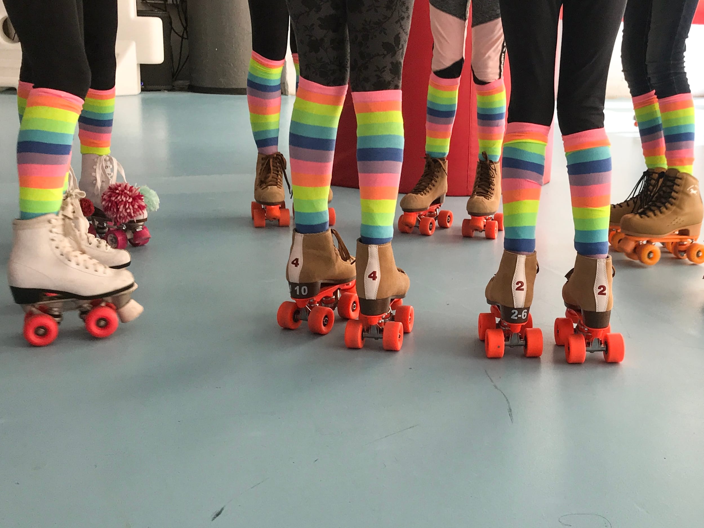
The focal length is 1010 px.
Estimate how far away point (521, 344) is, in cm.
209.5
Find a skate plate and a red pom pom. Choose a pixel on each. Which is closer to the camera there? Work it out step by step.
Skate plate: pixel (86, 310), depth ≈ 218.4 cm
Red pom pom: pixel (122, 203), depth ≈ 274.9 cm
Depths: 218.4 < 274.9
Closer: skate plate
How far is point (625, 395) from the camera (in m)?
1.941
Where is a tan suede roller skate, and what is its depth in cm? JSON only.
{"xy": [380, 299], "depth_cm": 210.1}
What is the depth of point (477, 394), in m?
1.943
